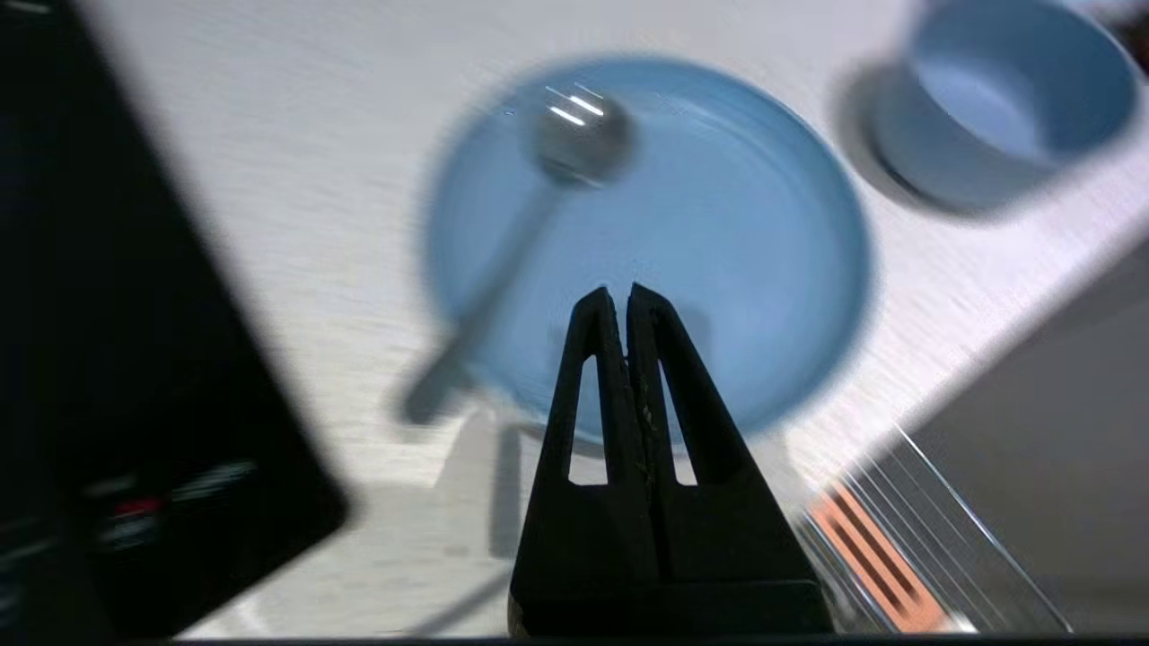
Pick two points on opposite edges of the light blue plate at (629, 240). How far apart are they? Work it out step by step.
Real size ≈ 19.4 cm
Edges: (428, 225), (869, 258)
Size in the image = √((869 - 428)² + (258 - 225)²) = 442 px
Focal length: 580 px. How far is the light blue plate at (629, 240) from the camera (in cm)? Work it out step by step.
Depth = focal length × real size / size in the image = 580 × 19.4 / 442 = 25.5 cm
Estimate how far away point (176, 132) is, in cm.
27.2
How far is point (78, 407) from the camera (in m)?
0.22
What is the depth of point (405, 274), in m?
0.26
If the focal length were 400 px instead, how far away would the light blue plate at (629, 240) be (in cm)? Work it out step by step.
Depth = focal length × real size / size in the image = 400 × 19.4 / 442 = 17.6 cm
